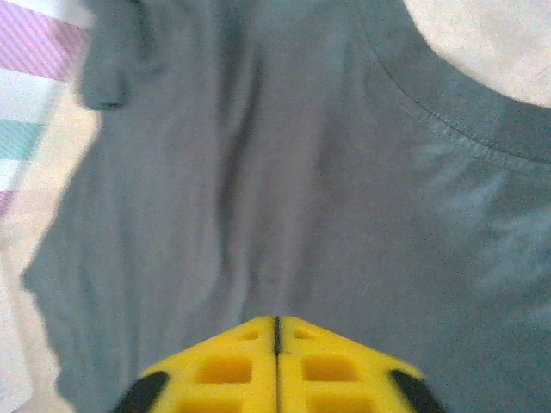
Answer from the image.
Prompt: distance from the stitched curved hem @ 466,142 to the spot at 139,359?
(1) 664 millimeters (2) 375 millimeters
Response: 2

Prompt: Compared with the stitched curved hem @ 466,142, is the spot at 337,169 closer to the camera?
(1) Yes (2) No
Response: 2

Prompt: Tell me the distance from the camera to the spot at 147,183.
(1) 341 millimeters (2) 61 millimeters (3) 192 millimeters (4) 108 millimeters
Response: 1

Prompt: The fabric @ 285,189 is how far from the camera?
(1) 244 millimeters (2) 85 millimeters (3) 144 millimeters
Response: 1

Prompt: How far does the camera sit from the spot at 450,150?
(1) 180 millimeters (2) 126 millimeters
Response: 1

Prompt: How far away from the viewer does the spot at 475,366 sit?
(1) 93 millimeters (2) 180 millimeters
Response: 2

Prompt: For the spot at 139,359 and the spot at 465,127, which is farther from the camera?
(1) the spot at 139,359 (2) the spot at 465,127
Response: 1

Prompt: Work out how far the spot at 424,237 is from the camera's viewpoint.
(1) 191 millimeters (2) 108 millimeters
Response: 1

